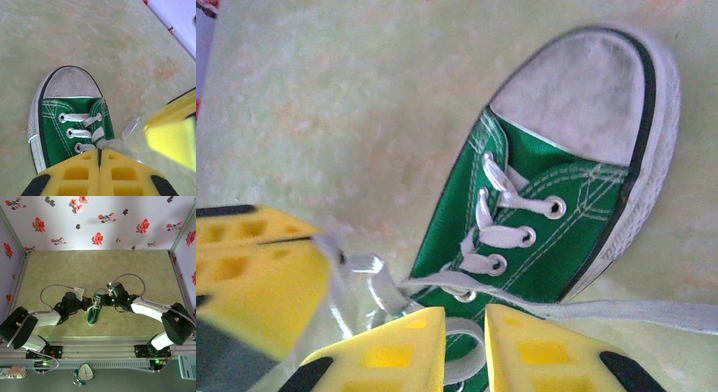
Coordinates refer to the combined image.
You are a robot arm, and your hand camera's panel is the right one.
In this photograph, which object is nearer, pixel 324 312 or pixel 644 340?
pixel 644 340

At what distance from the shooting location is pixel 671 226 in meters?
0.135

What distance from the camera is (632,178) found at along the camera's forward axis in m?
0.117

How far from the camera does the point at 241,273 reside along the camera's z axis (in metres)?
0.103

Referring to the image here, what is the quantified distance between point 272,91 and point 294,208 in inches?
5.77

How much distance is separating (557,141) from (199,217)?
140 mm

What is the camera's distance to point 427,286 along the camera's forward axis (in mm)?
138

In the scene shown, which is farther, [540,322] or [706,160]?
[706,160]

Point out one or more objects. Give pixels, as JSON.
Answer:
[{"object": "white cotton lace", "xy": [372, 275]}]

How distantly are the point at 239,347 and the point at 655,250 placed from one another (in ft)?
0.527

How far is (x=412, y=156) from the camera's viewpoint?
0.731ft

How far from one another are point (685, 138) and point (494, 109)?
0.084 m

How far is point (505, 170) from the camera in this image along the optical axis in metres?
0.140

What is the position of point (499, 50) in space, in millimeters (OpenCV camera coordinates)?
(25, -89, 193)

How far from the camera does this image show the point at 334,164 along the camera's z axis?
27.2 cm

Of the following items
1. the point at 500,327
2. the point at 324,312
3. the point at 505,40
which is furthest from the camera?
the point at 324,312

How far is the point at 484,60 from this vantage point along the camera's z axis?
19.8 centimetres

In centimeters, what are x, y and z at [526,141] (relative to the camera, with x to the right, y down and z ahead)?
(2.8, -2.3, 13.4)
